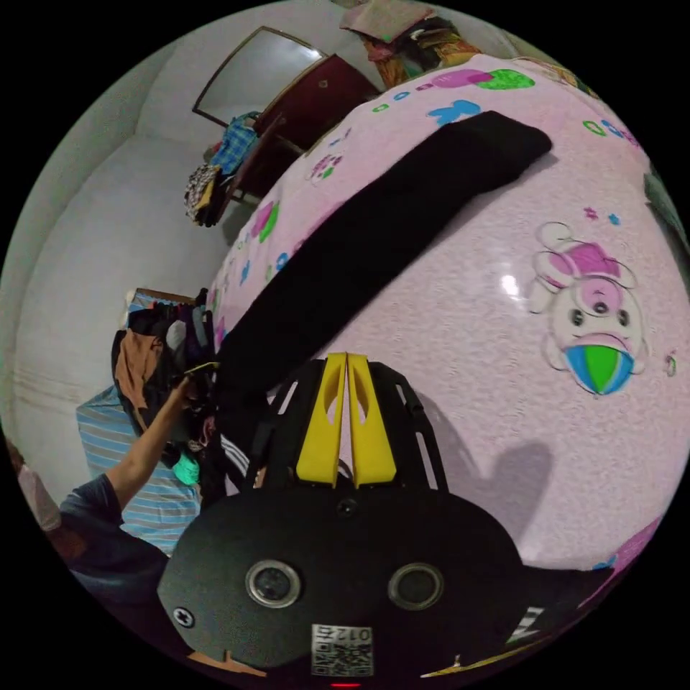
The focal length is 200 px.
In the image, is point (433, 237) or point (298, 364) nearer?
point (433, 237)

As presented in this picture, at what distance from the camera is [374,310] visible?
0.679 feet

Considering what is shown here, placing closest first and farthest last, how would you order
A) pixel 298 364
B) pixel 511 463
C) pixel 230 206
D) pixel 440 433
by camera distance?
pixel 511 463 < pixel 440 433 < pixel 298 364 < pixel 230 206

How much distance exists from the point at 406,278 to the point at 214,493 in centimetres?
90.7

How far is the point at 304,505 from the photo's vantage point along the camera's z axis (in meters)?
0.044

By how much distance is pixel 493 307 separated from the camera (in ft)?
0.419

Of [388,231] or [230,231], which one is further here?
[230,231]

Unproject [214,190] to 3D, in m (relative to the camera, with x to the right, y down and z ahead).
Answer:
(-1.063, -1.302, 1.134)

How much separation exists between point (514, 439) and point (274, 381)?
1.053 feet

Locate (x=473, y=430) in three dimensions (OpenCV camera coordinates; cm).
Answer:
(9.8, 6.0, 13.0)

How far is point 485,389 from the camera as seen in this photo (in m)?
0.128

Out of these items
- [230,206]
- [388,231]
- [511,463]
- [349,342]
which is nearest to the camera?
[511,463]

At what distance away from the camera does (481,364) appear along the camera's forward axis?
0.432ft

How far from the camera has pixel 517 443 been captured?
10.4 centimetres

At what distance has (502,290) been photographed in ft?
0.402

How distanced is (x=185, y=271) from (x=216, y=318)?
1518 millimetres

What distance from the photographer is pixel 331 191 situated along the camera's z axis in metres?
0.288

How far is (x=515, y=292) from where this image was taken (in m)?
0.116

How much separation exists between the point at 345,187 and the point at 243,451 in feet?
1.935

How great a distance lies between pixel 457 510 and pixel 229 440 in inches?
24.12

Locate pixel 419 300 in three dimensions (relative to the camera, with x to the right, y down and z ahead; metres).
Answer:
(0.068, -0.045, 0.173)

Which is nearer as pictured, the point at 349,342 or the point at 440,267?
the point at 440,267
